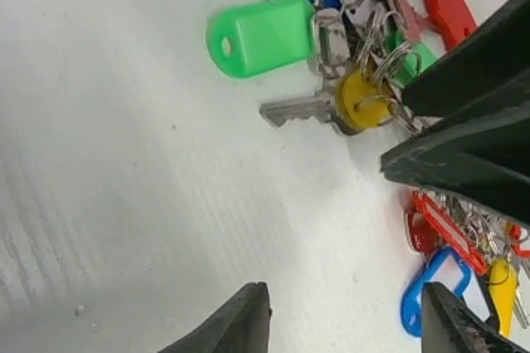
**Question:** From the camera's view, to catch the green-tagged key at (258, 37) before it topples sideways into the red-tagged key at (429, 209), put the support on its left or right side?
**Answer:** right

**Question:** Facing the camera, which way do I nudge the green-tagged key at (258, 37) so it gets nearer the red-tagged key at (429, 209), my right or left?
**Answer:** left

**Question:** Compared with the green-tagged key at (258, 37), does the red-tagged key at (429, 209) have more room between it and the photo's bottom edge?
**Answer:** no

